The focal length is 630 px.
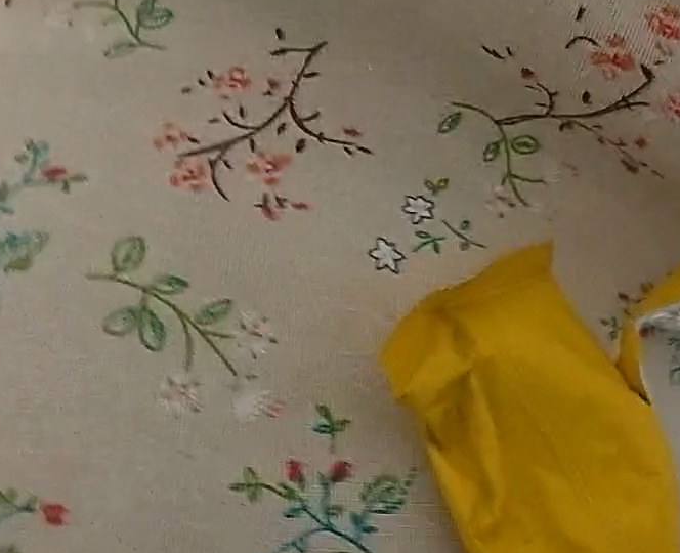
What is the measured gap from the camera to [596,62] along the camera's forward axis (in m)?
0.141

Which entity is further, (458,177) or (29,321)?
(458,177)

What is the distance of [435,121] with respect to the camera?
17.7 centimetres

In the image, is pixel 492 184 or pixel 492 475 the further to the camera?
pixel 492 184

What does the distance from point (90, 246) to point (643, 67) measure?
0.453 ft

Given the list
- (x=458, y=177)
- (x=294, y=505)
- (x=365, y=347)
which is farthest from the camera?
(x=458, y=177)

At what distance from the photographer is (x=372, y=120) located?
176mm

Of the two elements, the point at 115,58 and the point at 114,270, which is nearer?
the point at 114,270

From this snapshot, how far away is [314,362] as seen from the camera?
145 millimetres

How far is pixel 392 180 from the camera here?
173 millimetres

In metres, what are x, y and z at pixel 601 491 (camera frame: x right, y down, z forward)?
(0.060, 0.048, 0.130)

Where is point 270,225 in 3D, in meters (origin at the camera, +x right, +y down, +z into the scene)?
(-0.017, -0.013, 0.158)

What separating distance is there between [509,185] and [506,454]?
0.268 feet

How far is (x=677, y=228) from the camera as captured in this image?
0.170 meters

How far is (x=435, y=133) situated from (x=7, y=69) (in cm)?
12.5

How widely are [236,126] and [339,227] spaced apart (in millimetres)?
41

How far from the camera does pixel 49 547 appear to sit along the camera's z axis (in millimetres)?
111

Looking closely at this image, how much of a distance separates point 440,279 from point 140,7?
120 mm

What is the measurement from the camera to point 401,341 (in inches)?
5.58

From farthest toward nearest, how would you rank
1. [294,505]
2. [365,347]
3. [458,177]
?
[458,177]
[365,347]
[294,505]

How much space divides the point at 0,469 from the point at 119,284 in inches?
1.94

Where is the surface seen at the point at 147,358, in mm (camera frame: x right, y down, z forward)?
(-43, 17, 135)

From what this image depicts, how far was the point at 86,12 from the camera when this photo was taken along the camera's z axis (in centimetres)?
16.8
